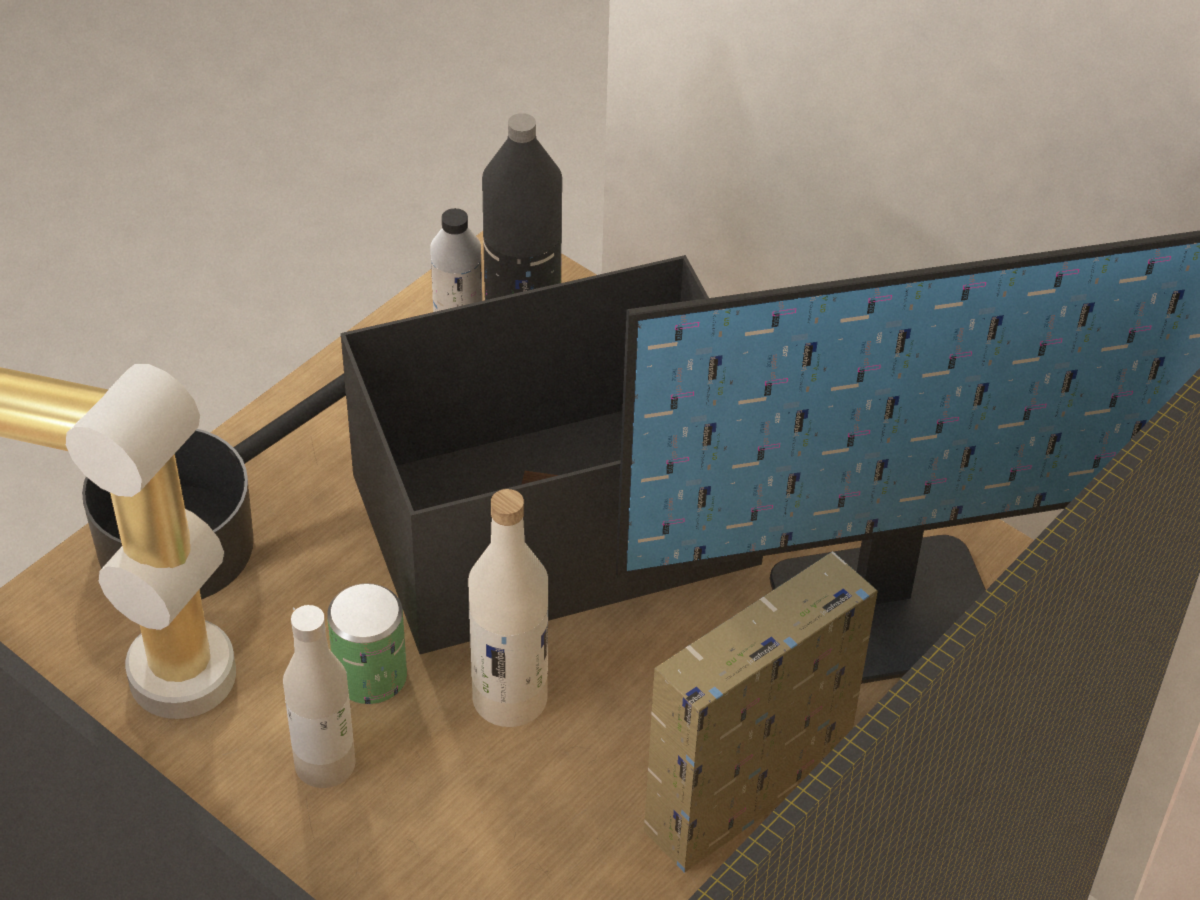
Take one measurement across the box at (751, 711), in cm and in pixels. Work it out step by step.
Real size ≈ 25.7 cm
Edges: (647, 786), (870, 627)
Apparent size = √((870 - 647)² + (786 - 627)²) = 274 px
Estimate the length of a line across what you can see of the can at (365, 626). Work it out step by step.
Real size ≈ 12.5 cm
Edges: (362, 584), (372, 703)
Apparent size = √((372 - 362)² + (703 - 584)²) = 119 px
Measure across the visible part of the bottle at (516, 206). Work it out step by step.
Real size ≈ 8.5 cm
Edges: (483, 206), (561, 206)
Apparent size = 561 - 483 = 78 px
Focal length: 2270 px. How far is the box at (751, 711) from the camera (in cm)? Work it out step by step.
Depth = focal length × real size / apparent size = 2270 × 25.7 / 274 = 212.9 cm
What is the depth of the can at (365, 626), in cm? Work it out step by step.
Depth = focal length × real size / apparent size = 2270 × 12.5 / 119 = 238.4 cm
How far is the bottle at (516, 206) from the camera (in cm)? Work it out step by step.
Depth = focal length × real size / apparent size = 2270 × 8.5 / 78 = 247.4 cm
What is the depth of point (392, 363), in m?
2.383
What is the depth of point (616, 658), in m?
2.332
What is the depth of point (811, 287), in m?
1.992
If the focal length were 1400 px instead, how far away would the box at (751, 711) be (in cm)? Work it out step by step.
Depth = focal length × real size / apparent size = 1400 × 25.7 / 274 = 131.3 cm
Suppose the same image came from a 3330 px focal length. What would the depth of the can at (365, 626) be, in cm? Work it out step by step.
Depth = focal length × real size / apparent size = 3330 × 12.5 / 119 = 349.8 cm
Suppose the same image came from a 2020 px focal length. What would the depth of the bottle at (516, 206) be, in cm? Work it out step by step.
Depth = focal length × real size / apparent size = 2020 × 8.5 / 78 = 220.1 cm
